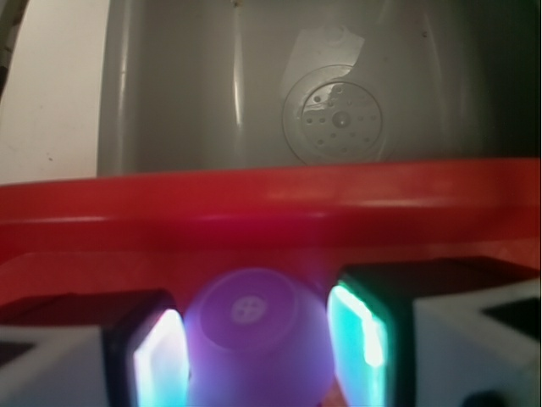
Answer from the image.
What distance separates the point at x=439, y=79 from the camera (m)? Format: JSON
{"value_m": 0.129}

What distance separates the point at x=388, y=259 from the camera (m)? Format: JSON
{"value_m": 0.068}

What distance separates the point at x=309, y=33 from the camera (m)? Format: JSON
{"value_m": 0.141}

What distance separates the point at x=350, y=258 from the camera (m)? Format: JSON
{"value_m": 0.068}

